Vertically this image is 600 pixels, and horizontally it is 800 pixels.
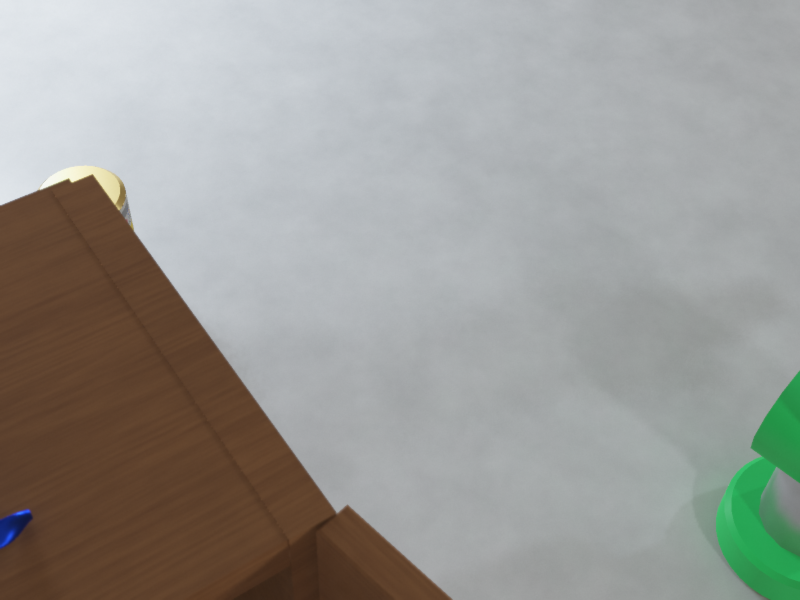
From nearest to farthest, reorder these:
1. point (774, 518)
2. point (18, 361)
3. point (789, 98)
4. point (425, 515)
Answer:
point (18, 361), point (774, 518), point (425, 515), point (789, 98)

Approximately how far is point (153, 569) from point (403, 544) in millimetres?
523

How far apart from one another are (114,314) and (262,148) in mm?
735

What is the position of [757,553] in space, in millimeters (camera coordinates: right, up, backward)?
(259, -183, -829)

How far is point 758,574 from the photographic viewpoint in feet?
2.721

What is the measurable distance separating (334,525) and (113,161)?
0.822 m

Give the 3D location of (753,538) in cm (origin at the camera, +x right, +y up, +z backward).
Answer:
(25.8, -17.4, -83.7)

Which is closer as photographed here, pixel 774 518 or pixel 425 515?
pixel 774 518

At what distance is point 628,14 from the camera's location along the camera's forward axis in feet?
4.267

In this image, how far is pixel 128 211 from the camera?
954 millimetres

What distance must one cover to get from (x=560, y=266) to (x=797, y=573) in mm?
351

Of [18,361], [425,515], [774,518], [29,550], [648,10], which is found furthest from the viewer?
[648,10]

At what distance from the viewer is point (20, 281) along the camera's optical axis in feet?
1.415

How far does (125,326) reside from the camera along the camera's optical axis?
0.419m

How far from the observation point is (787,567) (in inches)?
32.40

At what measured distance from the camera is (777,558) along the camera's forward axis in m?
0.827

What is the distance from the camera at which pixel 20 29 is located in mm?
1250

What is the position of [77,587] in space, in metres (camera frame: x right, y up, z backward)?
(-0.099, -0.088, -0.353)

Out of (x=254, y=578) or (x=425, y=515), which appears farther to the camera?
(x=425, y=515)

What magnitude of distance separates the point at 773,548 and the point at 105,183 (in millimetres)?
595

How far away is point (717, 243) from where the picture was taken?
107.5 centimetres

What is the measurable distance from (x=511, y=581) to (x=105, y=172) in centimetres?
46.6
